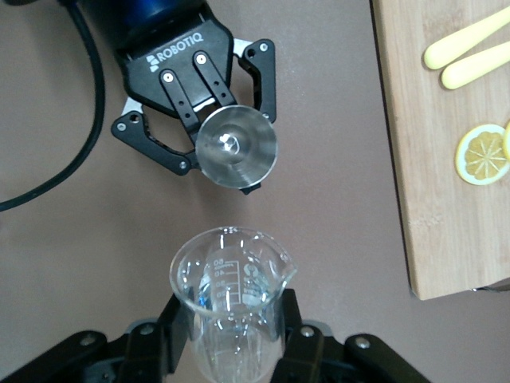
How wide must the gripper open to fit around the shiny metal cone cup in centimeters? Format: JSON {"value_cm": 4.3}
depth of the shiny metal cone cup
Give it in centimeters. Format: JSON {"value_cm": 17.3}
